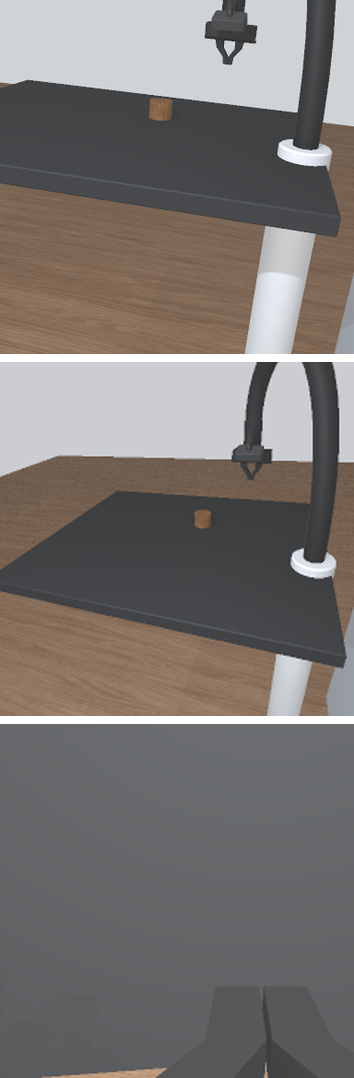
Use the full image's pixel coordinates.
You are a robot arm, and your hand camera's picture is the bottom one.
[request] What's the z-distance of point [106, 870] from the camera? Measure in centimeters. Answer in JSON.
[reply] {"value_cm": 21.3}
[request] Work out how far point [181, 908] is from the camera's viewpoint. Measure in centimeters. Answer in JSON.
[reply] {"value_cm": 22.0}
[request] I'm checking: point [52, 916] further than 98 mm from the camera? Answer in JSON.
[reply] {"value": true}
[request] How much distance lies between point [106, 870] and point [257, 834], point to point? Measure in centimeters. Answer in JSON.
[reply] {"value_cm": 6.5}
